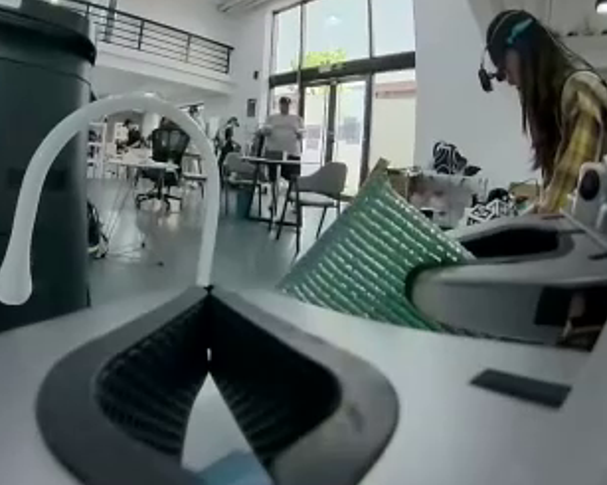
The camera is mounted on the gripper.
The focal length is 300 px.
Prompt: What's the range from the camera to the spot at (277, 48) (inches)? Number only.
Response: 233.0

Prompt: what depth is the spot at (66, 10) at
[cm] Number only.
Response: 28.5

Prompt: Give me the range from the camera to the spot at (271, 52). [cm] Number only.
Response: 594.8

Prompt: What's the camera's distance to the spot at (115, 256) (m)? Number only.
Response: 1.893

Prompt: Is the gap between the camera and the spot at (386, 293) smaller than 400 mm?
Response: yes

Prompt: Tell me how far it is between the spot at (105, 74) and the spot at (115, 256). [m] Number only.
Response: 4.683

